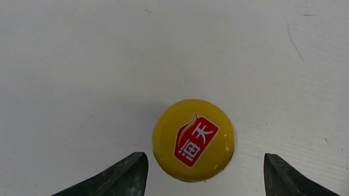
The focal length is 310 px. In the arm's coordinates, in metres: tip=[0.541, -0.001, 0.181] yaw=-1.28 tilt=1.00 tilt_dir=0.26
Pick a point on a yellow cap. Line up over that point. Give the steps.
Yellow cap: pixel (194, 139)
Where the gripper would land: (204, 160)
Gap right in the picture ≈ -0.005 m
Gap up in the picture ≈ 0.008 m
Picture right, in the arm's axes = (cos(yaw), sin(yaw)) = (cos(-1.28), sin(-1.28)) = (0.287, -0.958)
Picture up, in the arm's axes = (-sin(yaw), cos(yaw)) = (0.958, 0.287)
Move = gap right * picture right + gap up * picture up = -0.005 * (0.287, -0.958) + 0.008 * (0.958, 0.287) = (0.006, 0.007) m
Goal = tip + move = (0.541, -0.001) + (0.006, 0.007) = (0.547, 0.006) m
Length of the move = sqrt(0.006^2 + 0.007^2) = 0.009 m
Already lined up (within 0.02 m)? 0.009 < 0.02, so yes
